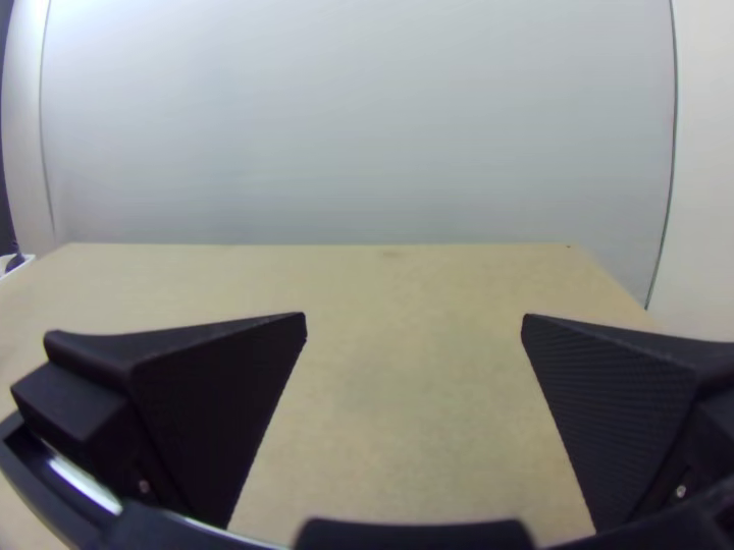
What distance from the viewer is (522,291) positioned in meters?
0.393

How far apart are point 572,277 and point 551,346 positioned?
0.393 metres

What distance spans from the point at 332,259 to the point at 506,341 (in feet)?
0.980

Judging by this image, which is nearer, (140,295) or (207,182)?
(140,295)

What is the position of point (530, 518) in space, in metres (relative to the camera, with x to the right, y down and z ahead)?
(0.086, 0.146, 0.150)

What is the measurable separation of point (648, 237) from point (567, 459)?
2.225 feet

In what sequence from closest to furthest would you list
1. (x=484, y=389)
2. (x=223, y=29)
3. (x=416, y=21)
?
(x=484, y=389) → (x=416, y=21) → (x=223, y=29)

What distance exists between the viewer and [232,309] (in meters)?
0.407

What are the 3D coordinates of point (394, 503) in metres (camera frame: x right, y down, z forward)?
(0.011, 0.140, 0.179)

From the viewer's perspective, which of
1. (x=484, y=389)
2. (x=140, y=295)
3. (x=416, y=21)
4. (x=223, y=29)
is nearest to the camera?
(x=484, y=389)

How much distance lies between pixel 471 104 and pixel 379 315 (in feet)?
1.408

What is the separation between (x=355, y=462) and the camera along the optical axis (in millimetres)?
211

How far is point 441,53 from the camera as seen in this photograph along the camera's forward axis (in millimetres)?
524

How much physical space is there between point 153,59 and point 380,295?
768 millimetres

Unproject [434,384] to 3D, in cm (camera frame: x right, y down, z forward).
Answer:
(5.3, 9.1, 27.3)

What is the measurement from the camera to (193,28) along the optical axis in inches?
21.93

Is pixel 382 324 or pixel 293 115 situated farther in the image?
pixel 293 115

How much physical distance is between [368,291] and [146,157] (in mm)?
686

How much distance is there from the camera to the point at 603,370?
0.061 meters

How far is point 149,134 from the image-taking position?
0.681m

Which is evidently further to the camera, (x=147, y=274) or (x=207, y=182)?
(x=207, y=182)

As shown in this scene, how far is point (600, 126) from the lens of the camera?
523 mm

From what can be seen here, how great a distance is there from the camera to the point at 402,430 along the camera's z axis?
0.768 ft
